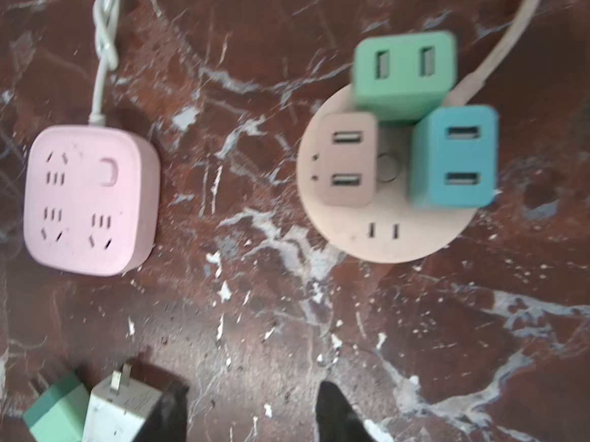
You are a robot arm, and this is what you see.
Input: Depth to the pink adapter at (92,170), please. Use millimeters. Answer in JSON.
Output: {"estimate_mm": 244}
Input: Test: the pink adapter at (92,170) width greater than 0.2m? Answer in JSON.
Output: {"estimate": false}
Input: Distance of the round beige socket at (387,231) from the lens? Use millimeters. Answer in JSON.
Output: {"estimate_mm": 194}
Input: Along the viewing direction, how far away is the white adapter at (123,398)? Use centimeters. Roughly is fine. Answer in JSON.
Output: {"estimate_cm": 25}
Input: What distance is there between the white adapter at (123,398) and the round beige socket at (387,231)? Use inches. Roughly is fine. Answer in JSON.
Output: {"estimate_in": 8}
